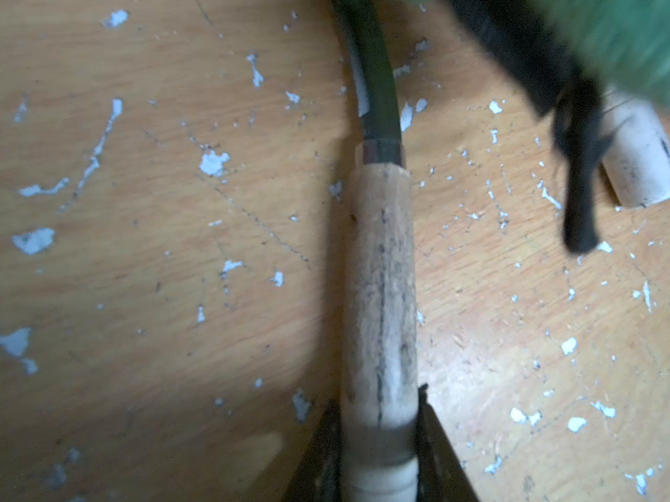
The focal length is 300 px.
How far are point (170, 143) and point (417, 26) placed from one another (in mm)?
107

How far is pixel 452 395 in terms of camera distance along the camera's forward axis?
107 mm

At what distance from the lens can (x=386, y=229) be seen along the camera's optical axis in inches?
3.45

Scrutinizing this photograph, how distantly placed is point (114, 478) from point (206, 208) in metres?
0.073

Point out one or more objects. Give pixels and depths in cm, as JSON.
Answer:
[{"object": "sickle handle", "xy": [382, 301], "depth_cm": 8.3}]

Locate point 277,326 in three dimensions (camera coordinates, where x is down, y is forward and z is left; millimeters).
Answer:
(23, 100, 18)

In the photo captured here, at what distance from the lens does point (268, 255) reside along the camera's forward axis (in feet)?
0.338

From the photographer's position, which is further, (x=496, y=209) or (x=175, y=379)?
(x=496, y=209)

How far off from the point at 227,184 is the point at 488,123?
0.360 feet

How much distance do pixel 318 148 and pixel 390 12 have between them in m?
0.067

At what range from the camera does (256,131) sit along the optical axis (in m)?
0.108

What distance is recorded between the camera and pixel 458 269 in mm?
114

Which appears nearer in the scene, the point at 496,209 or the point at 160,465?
the point at 160,465

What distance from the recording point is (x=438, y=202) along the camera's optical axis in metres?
0.116

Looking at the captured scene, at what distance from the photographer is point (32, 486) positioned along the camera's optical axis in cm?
8.7

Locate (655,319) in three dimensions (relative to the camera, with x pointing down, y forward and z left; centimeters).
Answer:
(3.2, 12.9, -15.7)

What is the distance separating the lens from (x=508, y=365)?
112 mm
